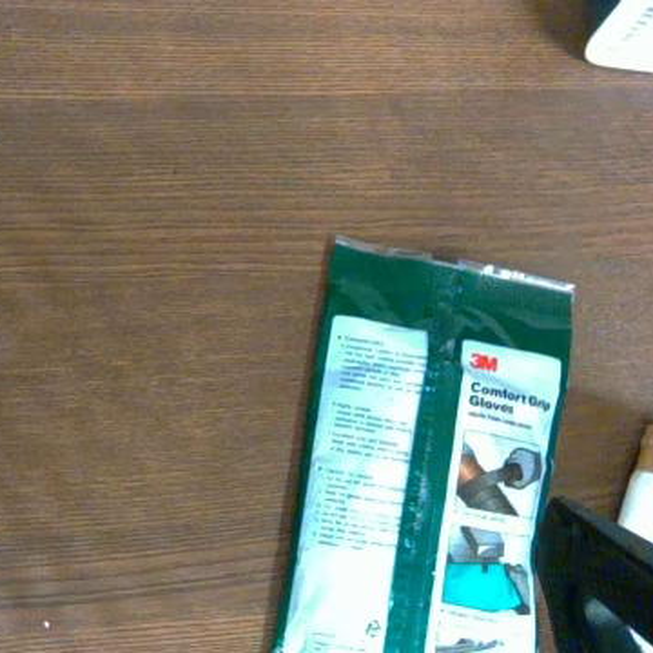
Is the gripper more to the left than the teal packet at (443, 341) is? Yes
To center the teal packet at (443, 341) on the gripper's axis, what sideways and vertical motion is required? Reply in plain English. Aligning the claw with the teal packet at (443, 341) in the end effector's frame takes 0.104 meters right and 0.074 meters down.
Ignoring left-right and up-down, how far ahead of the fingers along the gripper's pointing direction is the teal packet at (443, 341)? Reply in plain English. The teal packet at (443, 341) lies ahead of the gripper tips, along the gripper axis, by 0.211 meters.
